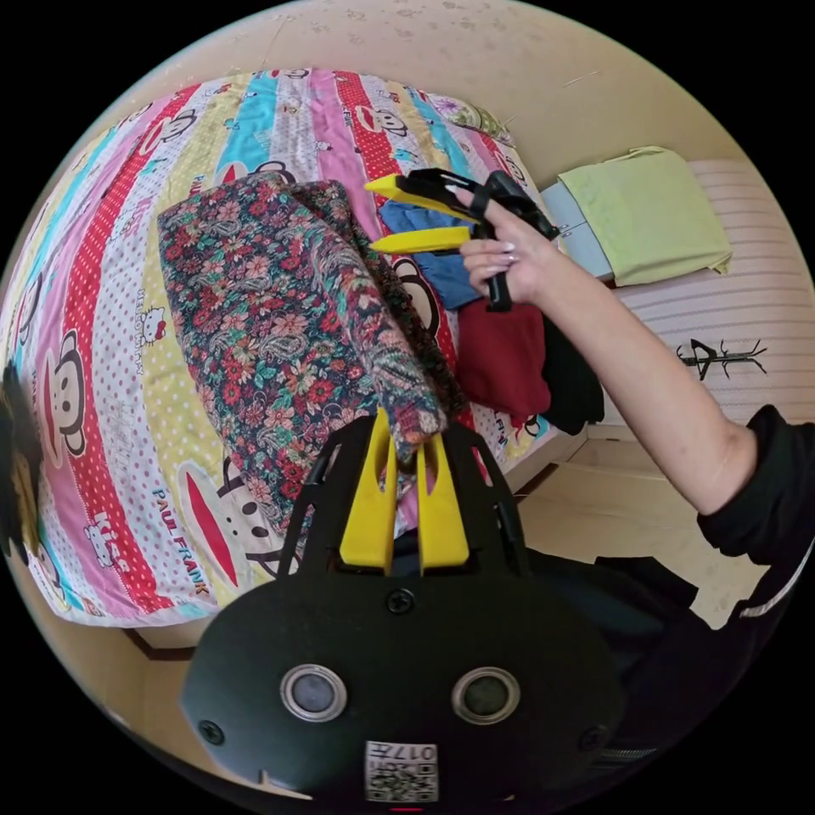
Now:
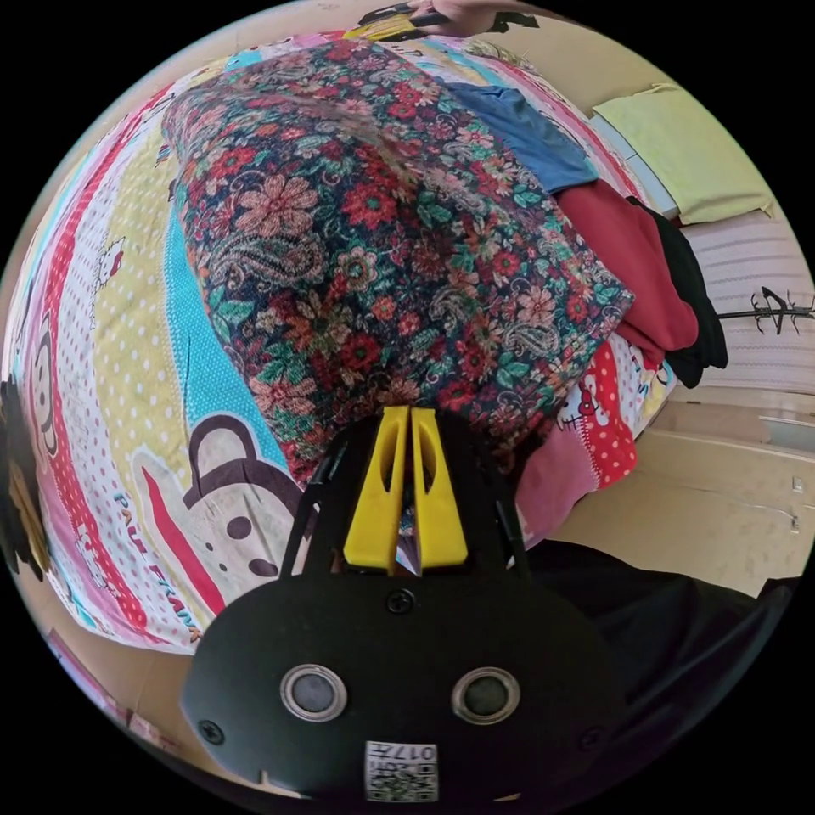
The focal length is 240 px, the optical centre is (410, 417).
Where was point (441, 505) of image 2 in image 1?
moved
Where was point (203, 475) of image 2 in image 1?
[232, 478]
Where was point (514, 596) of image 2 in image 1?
on the gripper
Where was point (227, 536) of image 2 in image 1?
[241, 513]
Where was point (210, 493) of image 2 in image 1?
[236, 488]
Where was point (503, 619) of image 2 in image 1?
on the gripper
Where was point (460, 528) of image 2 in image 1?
on the gripper
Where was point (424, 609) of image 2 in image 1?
on the gripper
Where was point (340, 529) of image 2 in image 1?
on the gripper
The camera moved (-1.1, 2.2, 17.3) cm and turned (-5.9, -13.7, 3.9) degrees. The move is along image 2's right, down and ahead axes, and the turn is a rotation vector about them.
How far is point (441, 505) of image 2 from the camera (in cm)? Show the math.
In image 1: it moved, so can't triangulate
Estimated depth ≈ 7.5 cm
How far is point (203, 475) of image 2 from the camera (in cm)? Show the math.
In image 1: (232, 478)
Lens distortion: too large to triangulate
Estimated depth ≈ 12.2 cm
